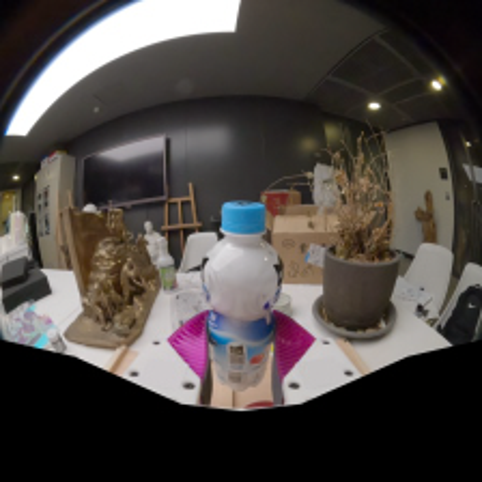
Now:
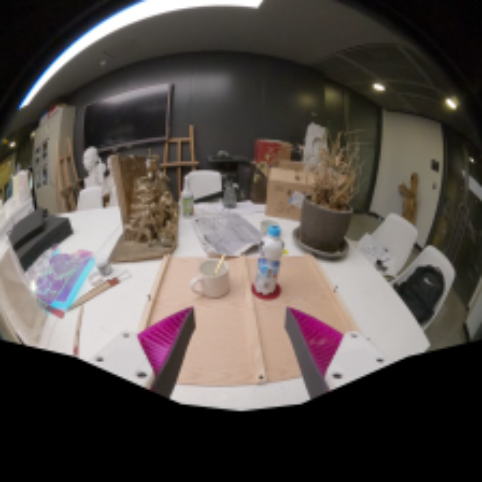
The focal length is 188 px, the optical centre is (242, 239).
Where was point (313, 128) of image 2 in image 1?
[319, 169]
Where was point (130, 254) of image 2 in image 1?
[81, 336]
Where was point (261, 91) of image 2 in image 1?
[259, 138]
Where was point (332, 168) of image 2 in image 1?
[360, 197]
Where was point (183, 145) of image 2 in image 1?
[184, 205]
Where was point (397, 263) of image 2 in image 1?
[436, 300]
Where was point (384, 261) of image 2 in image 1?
[424, 305]
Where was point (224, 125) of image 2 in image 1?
[225, 181]
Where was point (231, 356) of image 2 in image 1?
out of view
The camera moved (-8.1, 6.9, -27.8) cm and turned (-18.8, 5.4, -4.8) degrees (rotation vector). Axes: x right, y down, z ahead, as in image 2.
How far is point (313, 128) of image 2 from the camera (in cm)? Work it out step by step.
Same point in image 1: (319, 169)
Lens distortion: too large to triangulate
Depth ≈ 197.5 cm
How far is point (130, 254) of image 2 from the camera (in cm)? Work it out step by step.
Same point in image 1: (81, 336)
Lens distortion: too large to triangulate
Depth ≈ 60.9 cm
